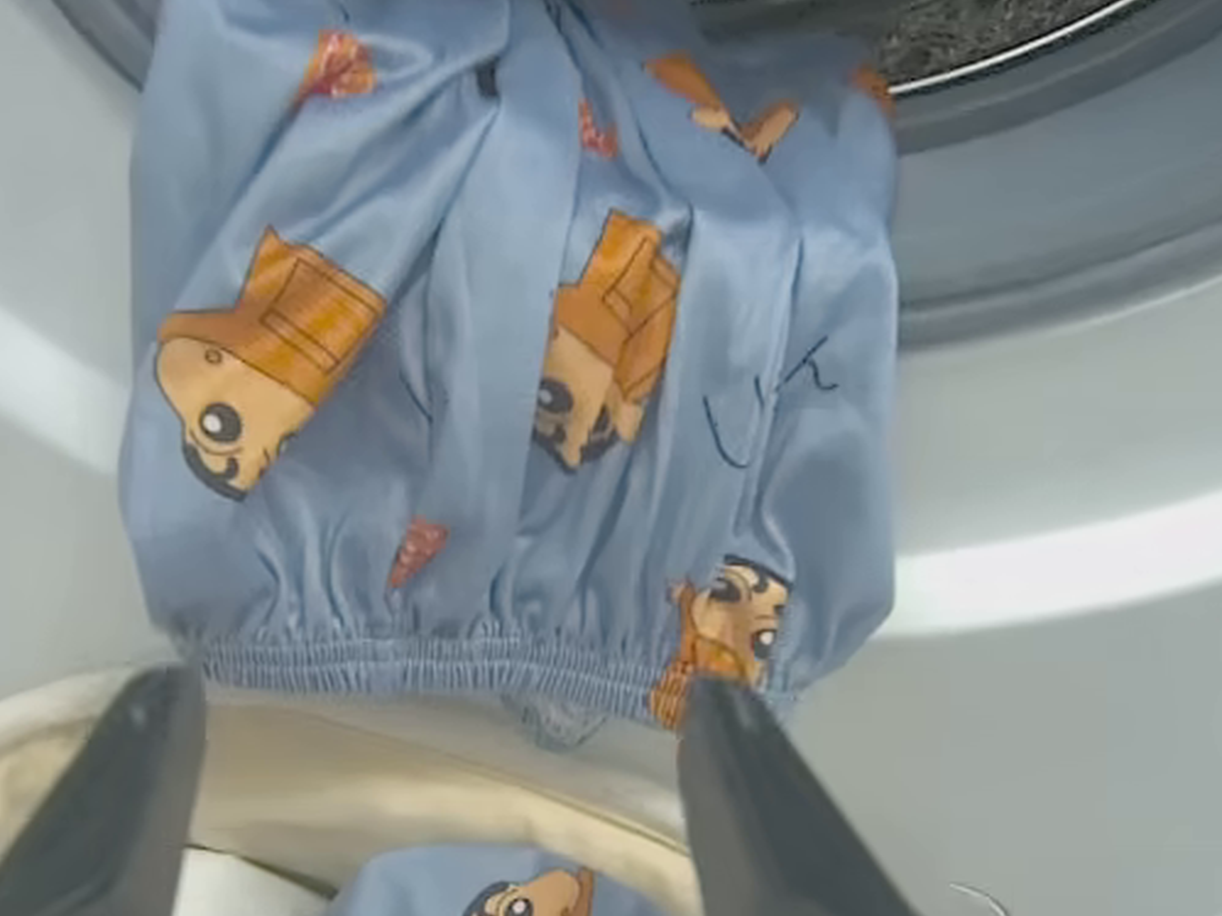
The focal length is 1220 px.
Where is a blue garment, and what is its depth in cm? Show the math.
Position in the image: (495, 483)
Edges: (136, 291), (892, 323)
Apparent size = √((892 − 136)² + (323 − 291)²) = 757 px
True size ≈ 15.5 cm
Distance from the camera = focal length × true size / apparent size = 1220 × 15.5 / 757 = 25.0 cm
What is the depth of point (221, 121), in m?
0.228
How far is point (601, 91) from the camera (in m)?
0.264
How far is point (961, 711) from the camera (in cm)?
34.5
